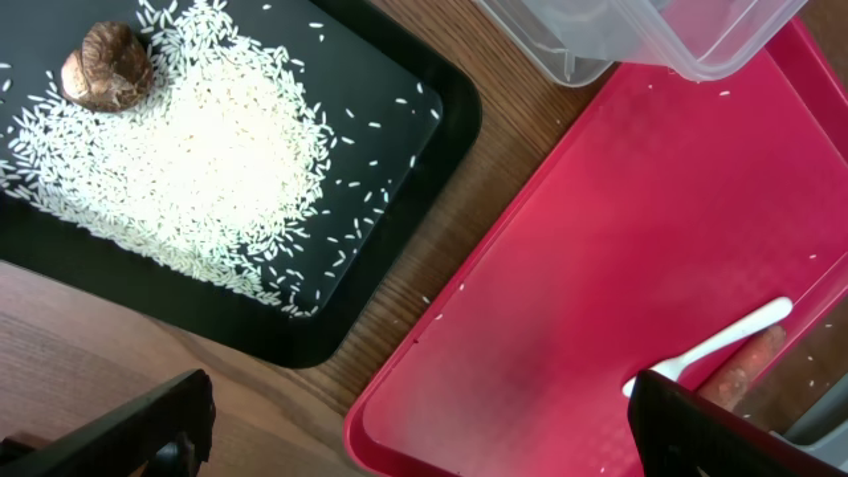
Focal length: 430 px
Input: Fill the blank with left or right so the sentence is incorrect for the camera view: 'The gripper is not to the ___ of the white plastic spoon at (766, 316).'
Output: left
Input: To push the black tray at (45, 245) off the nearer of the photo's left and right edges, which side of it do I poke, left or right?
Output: right
